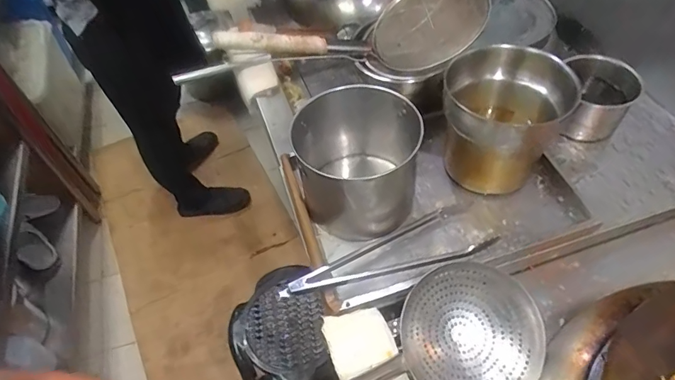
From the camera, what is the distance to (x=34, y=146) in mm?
1544

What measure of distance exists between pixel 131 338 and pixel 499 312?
1.317m

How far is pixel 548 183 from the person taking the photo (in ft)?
3.037

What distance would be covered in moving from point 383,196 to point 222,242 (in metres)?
1.055

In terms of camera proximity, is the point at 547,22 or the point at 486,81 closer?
the point at 486,81

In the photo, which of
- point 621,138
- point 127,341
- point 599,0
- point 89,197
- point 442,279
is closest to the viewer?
point 442,279

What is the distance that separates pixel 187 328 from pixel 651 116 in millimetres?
1514

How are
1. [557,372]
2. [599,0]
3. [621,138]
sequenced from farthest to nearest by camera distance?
[599,0] → [621,138] → [557,372]

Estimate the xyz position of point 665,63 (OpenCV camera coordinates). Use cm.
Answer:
(74.7, -28.9, 102.8)

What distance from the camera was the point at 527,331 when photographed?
76.3cm

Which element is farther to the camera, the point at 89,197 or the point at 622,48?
the point at 89,197

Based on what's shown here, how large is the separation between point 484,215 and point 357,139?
306 millimetres

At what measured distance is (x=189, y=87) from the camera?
222.8cm

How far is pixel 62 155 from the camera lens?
1.639 metres

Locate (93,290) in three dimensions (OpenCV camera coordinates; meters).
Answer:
(-0.903, 0.372, 1.672)

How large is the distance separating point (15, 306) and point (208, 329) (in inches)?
22.99

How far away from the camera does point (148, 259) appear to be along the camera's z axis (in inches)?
69.85

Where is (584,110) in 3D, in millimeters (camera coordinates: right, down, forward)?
(523, -169, 958)

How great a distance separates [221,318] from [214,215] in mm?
443

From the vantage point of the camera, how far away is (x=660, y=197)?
0.907 metres

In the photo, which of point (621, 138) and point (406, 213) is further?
point (621, 138)

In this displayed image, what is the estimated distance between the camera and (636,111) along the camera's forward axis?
105.3cm

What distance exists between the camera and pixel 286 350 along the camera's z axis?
1.116 m
